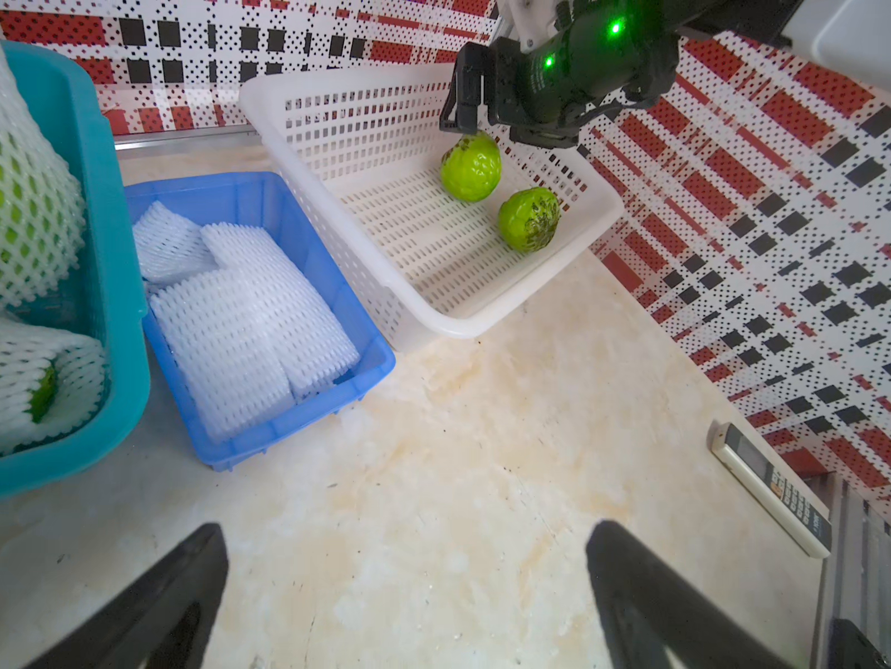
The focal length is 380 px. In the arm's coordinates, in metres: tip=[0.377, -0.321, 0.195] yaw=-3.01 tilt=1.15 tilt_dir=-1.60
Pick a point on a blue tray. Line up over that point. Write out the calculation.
Blue tray: at (246, 198)
Where the gripper would land: (306, 599)
Error right in the picture ≈ -0.097 m
Error up in the picture ≈ 0.255 m
Picture right, in the arm's axes = (cos(yaw), sin(yaw)) = (cos(-3.01), sin(-3.01)) = (-0.991, -0.131)
Picture up, in the arm's axes = (-sin(yaw), cos(yaw)) = (0.131, -0.991)
Move = error right · picture right + error up · picture up = -0.097 · (-0.991, -0.131) + 0.255 · (0.131, -0.991) = (0.130, -0.240) m
New position = tip + move = (0.377, -0.321) + (0.130, -0.240) = (0.507, -0.561) m
Distance to move = √(0.130² + (-0.240)²) = 0.273 m
Lined up to begin with (within 0.02 m)? 0.273 ≥ 0.02, so no
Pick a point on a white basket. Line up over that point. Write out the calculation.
White basket: at (347, 126)
Where the gripper would land: (306, 599)
Error right in the picture ≈ -0.029 m (measured parallel to the ground, though from here the point appears right of the landing spot)
Error up in the picture ≈ 0.374 m
Picture right, in the arm's axes = (cos(yaw), sin(yaw)) = (cos(-3.01), sin(-3.01)) = (-0.991, -0.131)
Picture up, in the arm's axes = (-sin(yaw), cos(yaw)) = (0.131, -0.991)
Move = error right · picture right + error up · picture up = -0.029 · (-0.991, -0.131) + 0.374 · (0.131, -0.991) = (0.078, -0.367) m
New position = tip + move = (0.377, -0.321) + (0.078, -0.367) = (0.455, -0.688) m
Distance to move = √(0.078² + (-0.367)²) = 0.375 m
Lined up to begin with (within 0.02 m)? 0.375 ≥ 0.02, so no
